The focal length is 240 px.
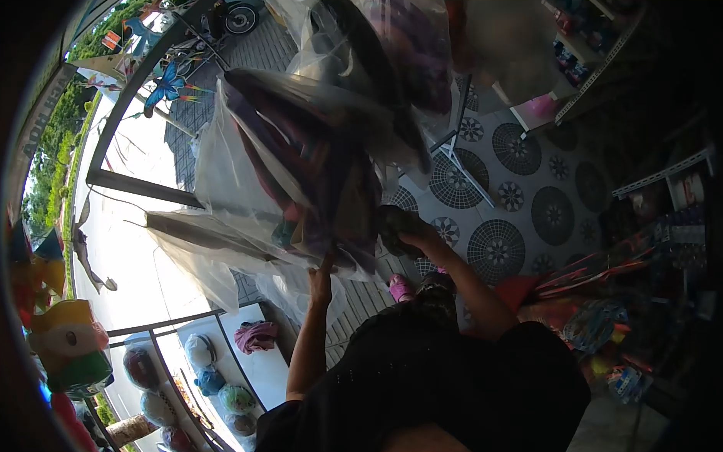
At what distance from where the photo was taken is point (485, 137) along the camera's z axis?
50.66 inches

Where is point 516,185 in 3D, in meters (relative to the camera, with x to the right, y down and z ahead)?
(0.963, -0.257, 1.224)

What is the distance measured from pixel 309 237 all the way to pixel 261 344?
144.8 cm

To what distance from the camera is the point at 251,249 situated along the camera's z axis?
385 mm

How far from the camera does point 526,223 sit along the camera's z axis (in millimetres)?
1178

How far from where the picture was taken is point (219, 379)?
1.040 metres

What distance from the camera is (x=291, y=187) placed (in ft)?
1.156

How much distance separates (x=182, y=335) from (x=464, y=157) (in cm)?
222.8

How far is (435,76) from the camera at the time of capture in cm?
35.5

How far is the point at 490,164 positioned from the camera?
1.267 meters

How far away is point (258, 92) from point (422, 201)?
115.5 cm

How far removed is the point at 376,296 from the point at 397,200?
1.871 ft

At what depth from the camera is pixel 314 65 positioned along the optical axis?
35.1 cm

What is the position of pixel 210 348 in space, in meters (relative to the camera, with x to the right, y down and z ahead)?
(-0.904, 0.722, 1.051)

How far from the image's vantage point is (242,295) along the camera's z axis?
5.718 feet

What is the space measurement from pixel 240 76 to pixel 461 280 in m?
0.493

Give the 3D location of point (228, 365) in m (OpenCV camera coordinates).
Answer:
(-0.806, 0.833, 1.069)
